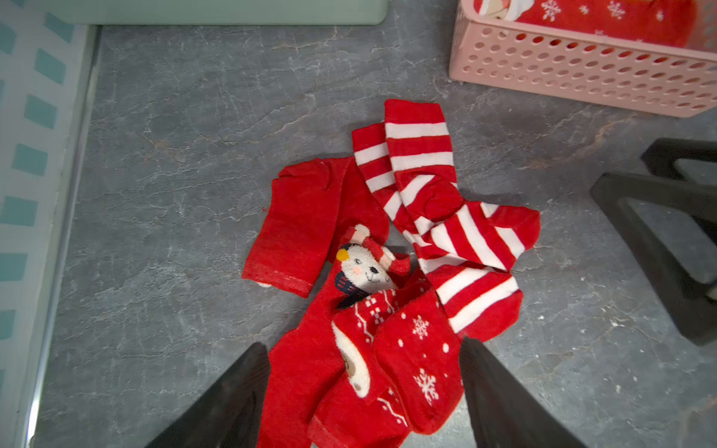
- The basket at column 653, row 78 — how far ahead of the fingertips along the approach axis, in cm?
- 20cm.
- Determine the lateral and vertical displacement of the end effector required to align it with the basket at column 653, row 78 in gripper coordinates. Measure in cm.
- 27cm right, then 9cm up.
